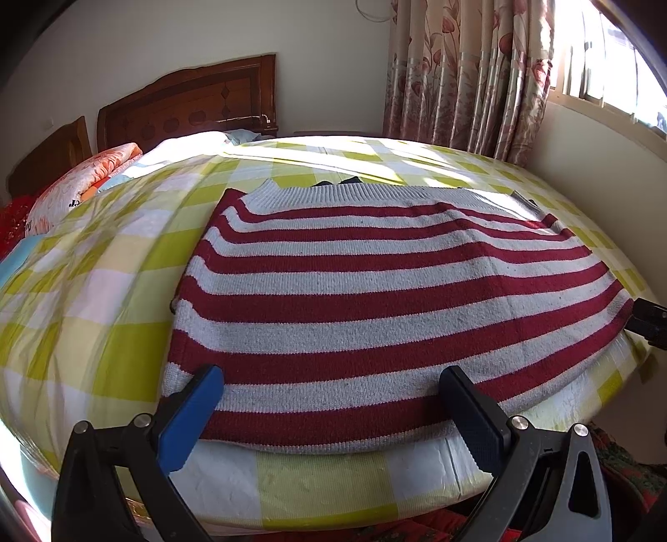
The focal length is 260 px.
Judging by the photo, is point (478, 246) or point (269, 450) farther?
point (478, 246)

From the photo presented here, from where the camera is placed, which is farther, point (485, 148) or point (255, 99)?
point (255, 99)

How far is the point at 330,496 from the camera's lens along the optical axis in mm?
83

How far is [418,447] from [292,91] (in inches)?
73.19

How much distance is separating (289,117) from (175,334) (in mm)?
1801

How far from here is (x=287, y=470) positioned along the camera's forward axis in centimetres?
8.9

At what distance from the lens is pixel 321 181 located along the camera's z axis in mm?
260

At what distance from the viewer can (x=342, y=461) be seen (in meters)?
0.093

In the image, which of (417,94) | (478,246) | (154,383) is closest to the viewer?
(154,383)

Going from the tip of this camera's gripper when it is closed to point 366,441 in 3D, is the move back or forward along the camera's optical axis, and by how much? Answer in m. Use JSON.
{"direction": "back", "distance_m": 0.038}

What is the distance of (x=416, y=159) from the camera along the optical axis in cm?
39.0

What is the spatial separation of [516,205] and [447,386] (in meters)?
0.287

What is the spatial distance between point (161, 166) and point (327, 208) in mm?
787

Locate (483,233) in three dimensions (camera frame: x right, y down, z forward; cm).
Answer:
(11.7, -4.4, 17.1)

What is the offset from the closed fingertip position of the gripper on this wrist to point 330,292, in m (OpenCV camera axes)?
(-0.001, -0.033, 0.006)

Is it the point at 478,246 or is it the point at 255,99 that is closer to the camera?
the point at 478,246

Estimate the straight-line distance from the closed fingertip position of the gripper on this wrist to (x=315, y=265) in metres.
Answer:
0.053

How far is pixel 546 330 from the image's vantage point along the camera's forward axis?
118 millimetres

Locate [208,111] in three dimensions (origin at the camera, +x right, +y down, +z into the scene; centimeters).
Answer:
(-80.6, -116.2, 122.6)

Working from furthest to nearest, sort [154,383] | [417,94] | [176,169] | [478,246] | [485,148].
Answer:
[417,94] > [485,148] > [176,169] > [478,246] > [154,383]

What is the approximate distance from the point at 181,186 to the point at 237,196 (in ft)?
0.487

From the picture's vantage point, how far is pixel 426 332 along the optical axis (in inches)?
4.86

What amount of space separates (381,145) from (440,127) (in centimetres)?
70.9

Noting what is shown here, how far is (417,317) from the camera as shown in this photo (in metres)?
0.129

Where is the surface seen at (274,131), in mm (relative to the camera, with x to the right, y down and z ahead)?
(-377, -1037, 1420)

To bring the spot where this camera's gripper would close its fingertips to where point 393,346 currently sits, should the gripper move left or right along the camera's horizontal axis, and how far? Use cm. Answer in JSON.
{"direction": "right", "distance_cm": 3.0}

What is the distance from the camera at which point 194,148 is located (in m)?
0.811
